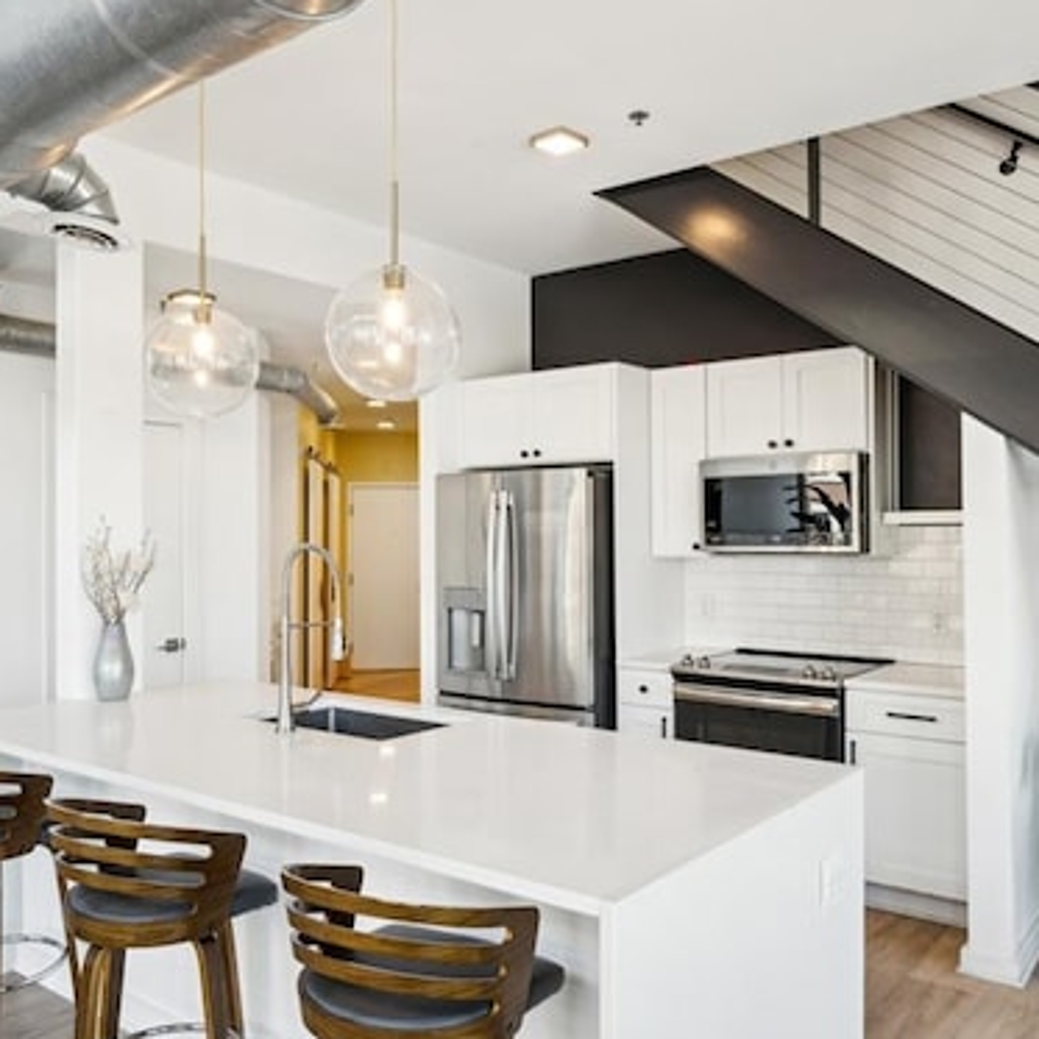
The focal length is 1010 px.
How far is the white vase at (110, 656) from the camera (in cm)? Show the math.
Edges: (113, 620), (113, 702)
Actual size: about 28.2 cm
Size in the image = 702 - 620 = 82 px
Depth = focal length * actual size / size in the image = 1010 * 28.2 / 82 = 347.3 cm
